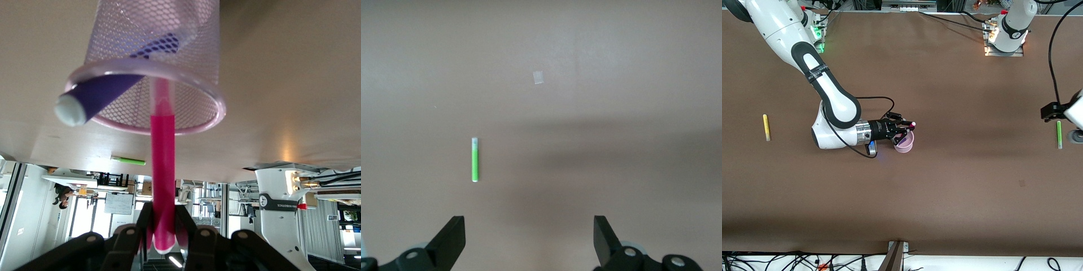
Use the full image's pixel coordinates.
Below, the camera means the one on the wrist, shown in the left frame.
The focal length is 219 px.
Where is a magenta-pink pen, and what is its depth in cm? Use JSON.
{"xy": [163, 170], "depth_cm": 12.9}
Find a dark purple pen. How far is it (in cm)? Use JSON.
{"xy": [108, 90], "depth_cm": 10.3}
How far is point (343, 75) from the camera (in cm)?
23.4
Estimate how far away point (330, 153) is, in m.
0.541
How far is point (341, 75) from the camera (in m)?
0.234
